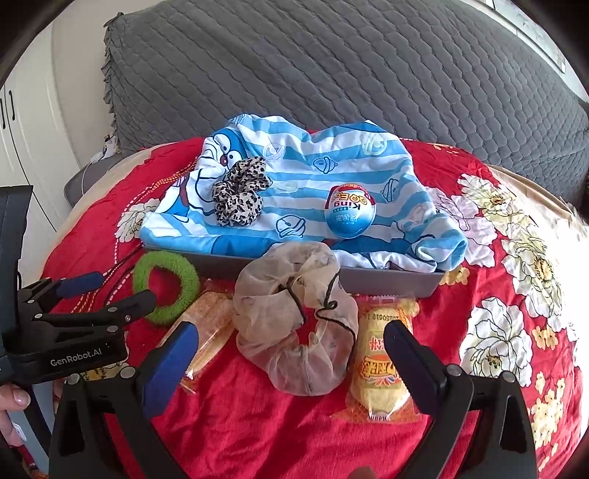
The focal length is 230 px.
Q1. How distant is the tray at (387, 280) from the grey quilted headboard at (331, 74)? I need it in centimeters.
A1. 52.5 centimeters

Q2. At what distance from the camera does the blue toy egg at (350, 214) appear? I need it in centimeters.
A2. 20.5 centimeters

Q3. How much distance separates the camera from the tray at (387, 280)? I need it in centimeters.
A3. 17.1 centimeters

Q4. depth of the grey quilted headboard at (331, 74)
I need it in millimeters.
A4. 412 millimeters

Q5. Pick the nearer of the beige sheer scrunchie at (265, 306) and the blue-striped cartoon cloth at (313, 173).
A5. the beige sheer scrunchie

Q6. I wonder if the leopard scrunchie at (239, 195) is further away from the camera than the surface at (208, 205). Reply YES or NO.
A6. NO

